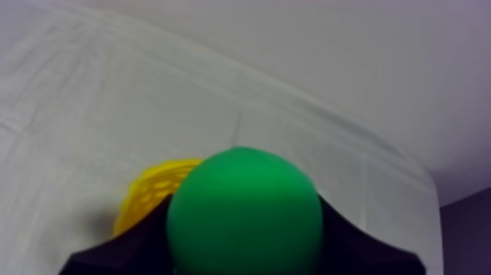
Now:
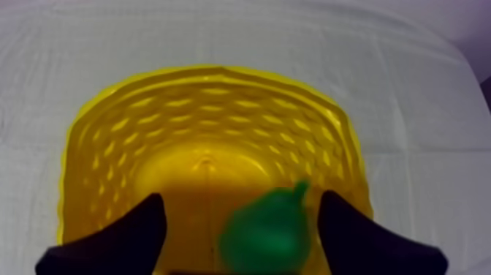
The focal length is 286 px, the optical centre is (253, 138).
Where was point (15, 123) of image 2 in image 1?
[44, 120]
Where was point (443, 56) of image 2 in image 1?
[415, 182]
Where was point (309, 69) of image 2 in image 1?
[304, 170]
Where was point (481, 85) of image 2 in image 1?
[441, 209]
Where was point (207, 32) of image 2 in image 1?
[234, 110]
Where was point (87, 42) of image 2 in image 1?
[130, 75]
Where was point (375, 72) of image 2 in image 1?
[355, 185]
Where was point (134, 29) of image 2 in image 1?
[174, 81]
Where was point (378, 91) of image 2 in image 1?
[352, 201]
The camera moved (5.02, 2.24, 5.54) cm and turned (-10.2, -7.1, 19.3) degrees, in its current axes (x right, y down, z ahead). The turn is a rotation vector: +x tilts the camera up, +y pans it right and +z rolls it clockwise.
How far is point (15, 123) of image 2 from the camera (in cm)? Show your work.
Match in image 1: (44, 120)
Lens distortion: too large to triangulate
Depth by eye: about 22.3 cm
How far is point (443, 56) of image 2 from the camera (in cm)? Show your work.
Match in image 1: (415, 182)
Lens distortion: too large to triangulate
Depth by eye: about 38.9 cm
